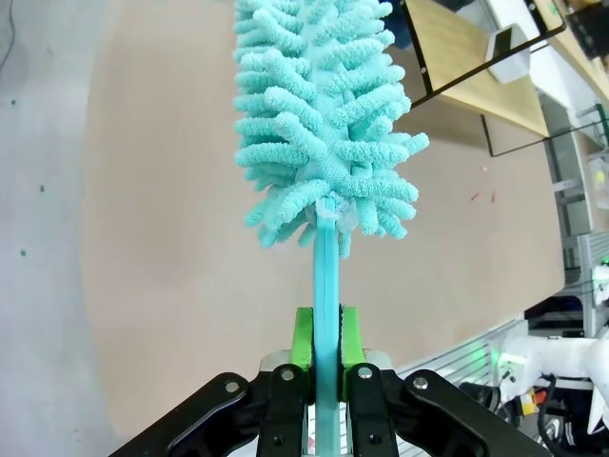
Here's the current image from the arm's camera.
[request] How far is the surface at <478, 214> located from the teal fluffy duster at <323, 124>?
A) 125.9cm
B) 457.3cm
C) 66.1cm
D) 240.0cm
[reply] C) 66.1cm
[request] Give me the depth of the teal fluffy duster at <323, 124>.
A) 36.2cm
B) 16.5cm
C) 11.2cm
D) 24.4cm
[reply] C) 11.2cm
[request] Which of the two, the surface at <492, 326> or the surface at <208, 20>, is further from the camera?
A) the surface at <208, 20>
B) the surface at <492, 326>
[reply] B) the surface at <492, 326>
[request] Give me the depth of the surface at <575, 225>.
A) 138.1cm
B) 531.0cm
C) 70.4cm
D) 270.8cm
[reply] D) 270.8cm
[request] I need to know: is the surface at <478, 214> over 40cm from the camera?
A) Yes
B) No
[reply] A) Yes
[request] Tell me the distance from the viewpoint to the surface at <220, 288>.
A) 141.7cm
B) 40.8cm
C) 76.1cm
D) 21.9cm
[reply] B) 40.8cm
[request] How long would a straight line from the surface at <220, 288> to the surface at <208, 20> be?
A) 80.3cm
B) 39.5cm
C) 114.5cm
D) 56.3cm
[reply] B) 39.5cm
